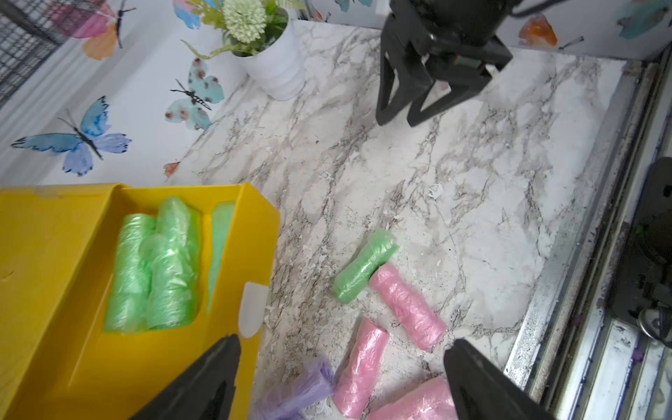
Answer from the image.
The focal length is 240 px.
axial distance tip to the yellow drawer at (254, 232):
11 cm
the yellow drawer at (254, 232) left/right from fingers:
left 7 cm
